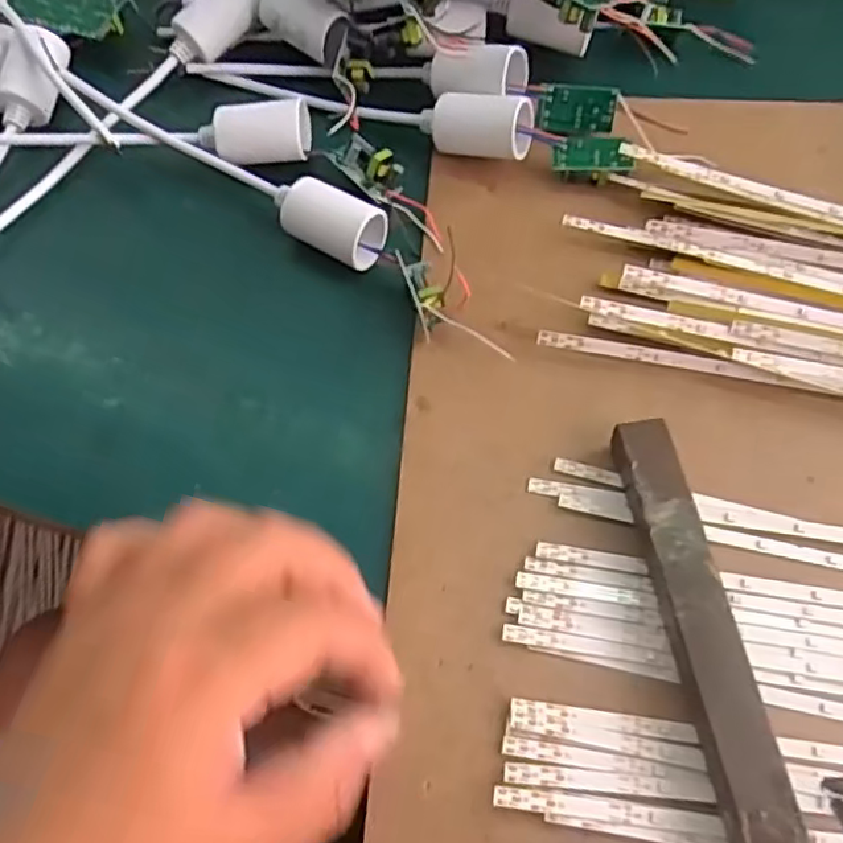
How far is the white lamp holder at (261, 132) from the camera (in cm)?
38.4
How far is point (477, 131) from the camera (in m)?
0.362
